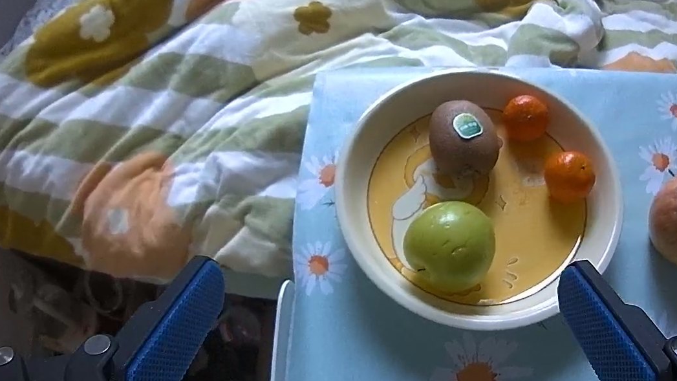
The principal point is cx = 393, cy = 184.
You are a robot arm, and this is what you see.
Prompt: Locate the small mandarin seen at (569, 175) in 3D relative to the camera. Output x, y, z in cm, where the axes are x right, y forward, z up.
Response: [12.0, 25.2, -2.0]

Prompt: Tell me the coordinates of the green apple in the camera's frame of reference, where the axes are x right, y forward, z up, in cm.
Response: [3.1, 20.9, -5.2]

